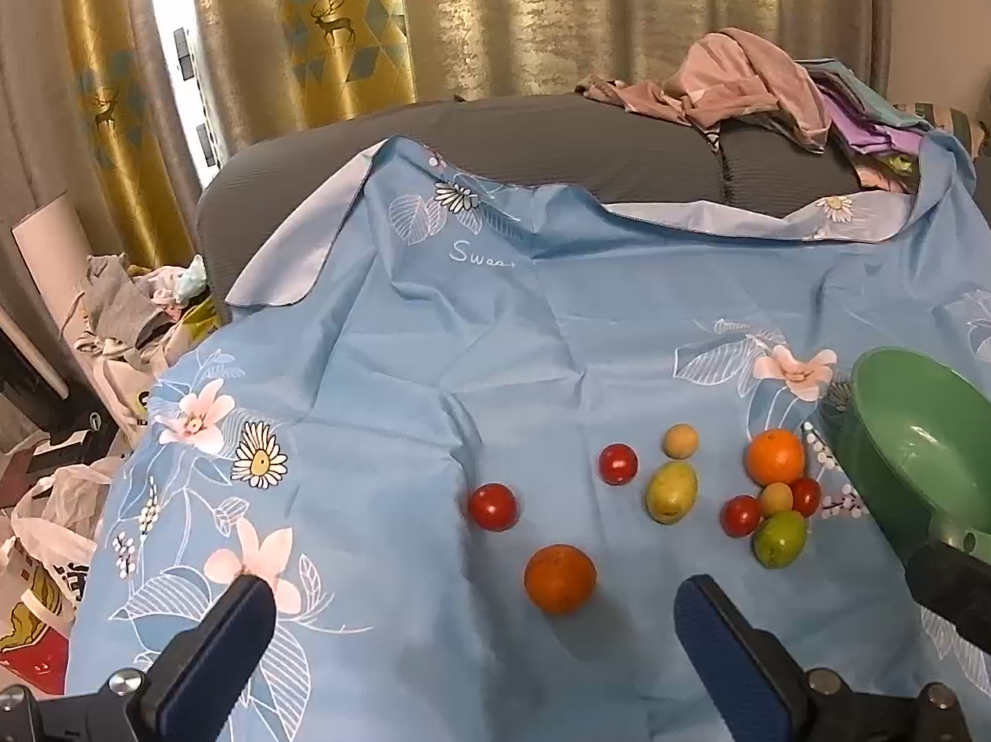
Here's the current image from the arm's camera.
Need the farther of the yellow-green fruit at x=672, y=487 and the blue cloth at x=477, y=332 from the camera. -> The blue cloth, I'd say.
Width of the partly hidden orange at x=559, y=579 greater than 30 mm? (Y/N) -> Y.
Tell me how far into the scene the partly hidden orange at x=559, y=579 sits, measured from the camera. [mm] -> Close to 257 mm.
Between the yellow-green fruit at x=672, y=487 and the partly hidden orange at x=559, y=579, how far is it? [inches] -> Straight line: 4.0 in.
